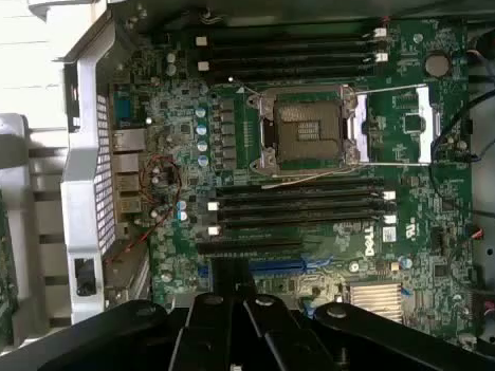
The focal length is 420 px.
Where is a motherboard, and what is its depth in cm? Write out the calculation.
Pixel: (272, 145)
Edge pixels: (286, 26), (296, 300)
Span in the image = sqrt((296 - 286)**2 + (300 - 26)**2) = 274 px
Actual span ~ 24.1 cm
Depth = focal length * actual span / span in the image = 420 * 24.1 / 274 = 36.9 cm
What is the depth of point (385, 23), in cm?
34.7
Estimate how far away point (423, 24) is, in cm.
35.8
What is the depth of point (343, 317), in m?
0.10
